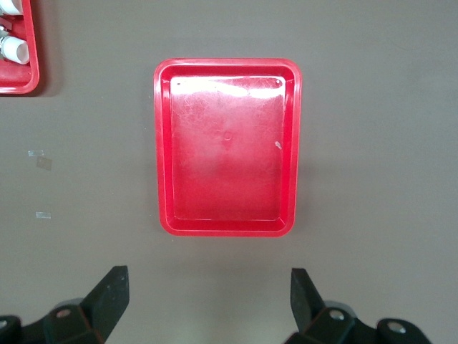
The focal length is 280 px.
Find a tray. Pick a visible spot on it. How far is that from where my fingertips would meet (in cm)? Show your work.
Where the fingertips would meet: pixel (212, 274), depth: about 16.4 cm
Tray: pixel (228, 63), depth: about 48.6 cm
Forward = object depth - fingertip depth = 48.6 - 16.4 = 32.2 cm
Right of the fingertips: about 0.7 cm
Down from the fingertips: about -25.2 cm
Total distance = sqrt(forward^2 + right^2 + down^2) = sqrt(32.2^2 + 0.7^2 + (-25.2)^2) = 40.9 cm
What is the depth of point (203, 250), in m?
0.585
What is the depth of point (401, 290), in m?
0.591
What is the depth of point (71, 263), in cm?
59.9
